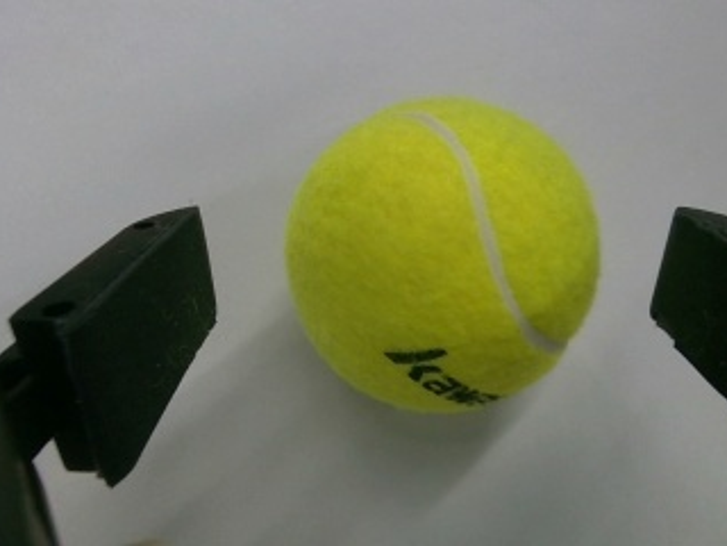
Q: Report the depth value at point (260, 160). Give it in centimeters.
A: Maybe 15.6cm.
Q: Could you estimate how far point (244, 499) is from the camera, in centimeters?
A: Looks like 11.6cm.
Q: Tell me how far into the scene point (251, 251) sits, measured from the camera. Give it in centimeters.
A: Close to 14.2cm.
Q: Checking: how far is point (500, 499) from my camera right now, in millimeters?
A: Somewhere near 118mm.
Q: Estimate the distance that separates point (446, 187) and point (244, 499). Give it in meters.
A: roughly 0.086m
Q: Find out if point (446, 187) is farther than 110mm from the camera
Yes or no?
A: no
